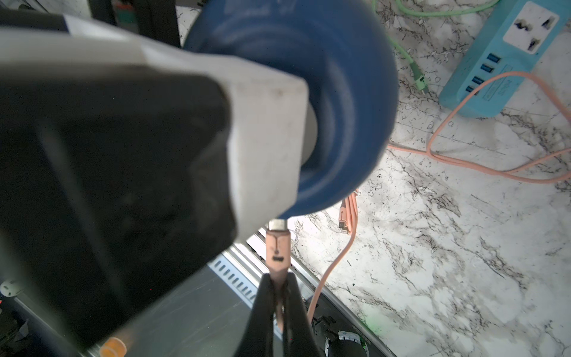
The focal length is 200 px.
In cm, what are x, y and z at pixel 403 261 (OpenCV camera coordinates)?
(18.9, 12.4, 30.1)

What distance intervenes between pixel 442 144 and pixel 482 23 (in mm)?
127

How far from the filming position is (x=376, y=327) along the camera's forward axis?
0.334 meters

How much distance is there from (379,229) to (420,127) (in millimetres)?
142

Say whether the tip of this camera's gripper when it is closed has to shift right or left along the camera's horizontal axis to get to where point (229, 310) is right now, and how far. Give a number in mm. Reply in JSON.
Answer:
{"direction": "left", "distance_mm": 92}

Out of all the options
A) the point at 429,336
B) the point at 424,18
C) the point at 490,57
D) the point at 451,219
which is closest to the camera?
the point at 490,57

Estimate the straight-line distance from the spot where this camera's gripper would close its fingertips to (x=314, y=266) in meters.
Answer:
0.254

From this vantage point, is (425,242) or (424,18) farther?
(425,242)

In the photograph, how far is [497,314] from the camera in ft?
0.975

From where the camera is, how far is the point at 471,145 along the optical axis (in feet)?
0.826

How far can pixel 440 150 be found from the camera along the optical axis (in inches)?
10.18

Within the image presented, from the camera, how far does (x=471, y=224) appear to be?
0.273 m

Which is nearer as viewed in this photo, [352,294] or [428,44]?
[428,44]

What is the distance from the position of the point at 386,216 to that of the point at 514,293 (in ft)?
0.684

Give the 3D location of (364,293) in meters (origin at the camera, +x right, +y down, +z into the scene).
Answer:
(0.139, 0.181, 0.323)

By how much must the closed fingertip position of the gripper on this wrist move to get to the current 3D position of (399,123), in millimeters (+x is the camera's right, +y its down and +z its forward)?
(157, -111, 163)

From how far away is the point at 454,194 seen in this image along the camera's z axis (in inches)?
10.55

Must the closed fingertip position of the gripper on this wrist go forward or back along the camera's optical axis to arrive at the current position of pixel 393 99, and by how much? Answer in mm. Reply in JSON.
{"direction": "back", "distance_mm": 30}

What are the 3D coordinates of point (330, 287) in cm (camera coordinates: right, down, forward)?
(8.7, 17.6, 32.9)

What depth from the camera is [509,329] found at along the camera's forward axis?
0.300m

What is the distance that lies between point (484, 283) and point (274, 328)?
1.069 ft

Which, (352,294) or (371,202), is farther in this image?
(352,294)

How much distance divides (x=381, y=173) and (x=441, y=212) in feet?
0.321

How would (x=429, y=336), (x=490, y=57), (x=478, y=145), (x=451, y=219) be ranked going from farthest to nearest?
(x=429, y=336) > (x=451, y=219) > (x=478, y=145) > (x=490, y=57)

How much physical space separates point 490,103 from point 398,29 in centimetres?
12.5

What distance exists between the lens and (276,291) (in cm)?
8.5

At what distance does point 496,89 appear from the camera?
21.0cm
